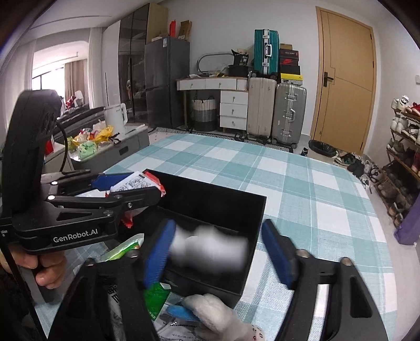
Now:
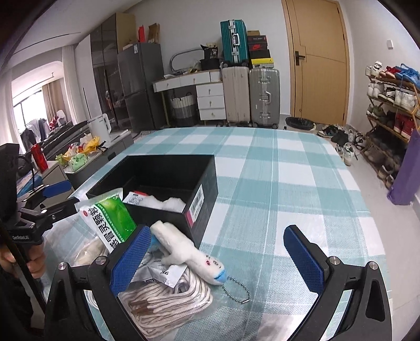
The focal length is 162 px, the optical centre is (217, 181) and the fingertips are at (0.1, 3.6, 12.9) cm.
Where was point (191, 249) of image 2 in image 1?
[240, 327]
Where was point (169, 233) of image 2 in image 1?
[219, 318]
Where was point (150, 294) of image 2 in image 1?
out of view
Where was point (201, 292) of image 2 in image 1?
out of view
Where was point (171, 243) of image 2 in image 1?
[221, 330]
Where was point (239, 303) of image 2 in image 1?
out of view
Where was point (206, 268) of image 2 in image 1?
out of view
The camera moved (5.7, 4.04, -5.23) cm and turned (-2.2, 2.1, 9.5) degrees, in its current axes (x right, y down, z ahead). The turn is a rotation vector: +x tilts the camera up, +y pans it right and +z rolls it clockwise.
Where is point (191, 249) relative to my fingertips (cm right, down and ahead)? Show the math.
In image 1: (240, 327)
Lens distortion: too large to triangulate
Estimated depth ≈ 14.1 cm
Right of the camera ≈ -2.5 cm
Down from the camera ≈ 6.4 cm
Offset = (right, down, depth) − fingertips = (-2.5, 6.4, 14.1) − (0.1, 3.6, 12.9) = (-2.6, 2.8, 1.2) cm
Between the fingers? no
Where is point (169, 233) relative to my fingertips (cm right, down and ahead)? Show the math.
In image 1: (219, 318)
Lens distortion: too large to triangulate
Estimated depth ≈ 13.7 cm
Right of the camera ≈ -4.4 cm
Down from the camera ≈ 4.7 cm
Offset = (right, down, depth) − fingertips = (-4.4, 4.7, 13.7) − (0.1, 3.6, 12.9) = (-4.5, 1.1, 0.8) cm
Between the fingers? maybe
